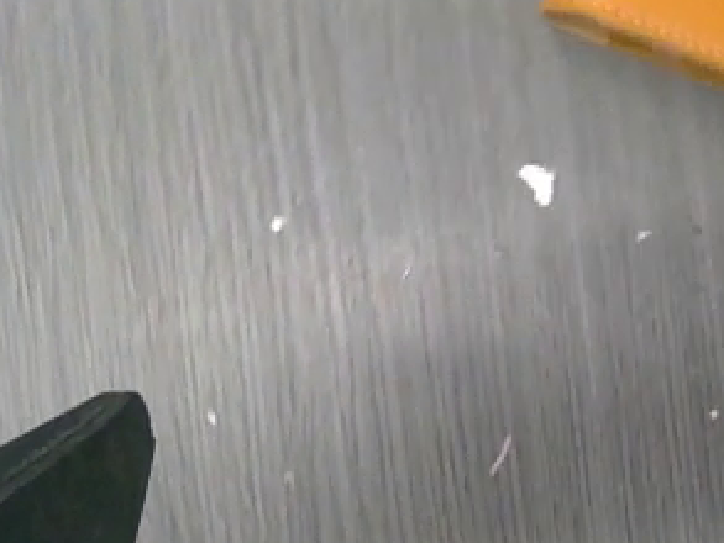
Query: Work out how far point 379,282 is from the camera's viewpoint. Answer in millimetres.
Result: 257 mm
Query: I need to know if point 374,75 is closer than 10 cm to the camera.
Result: No
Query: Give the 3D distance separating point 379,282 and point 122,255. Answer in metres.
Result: 0.064 m
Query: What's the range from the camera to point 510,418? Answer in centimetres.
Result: 25.1 cm
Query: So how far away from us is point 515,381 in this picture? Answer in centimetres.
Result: 25.1 cm
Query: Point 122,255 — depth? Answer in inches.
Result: 10.5 in
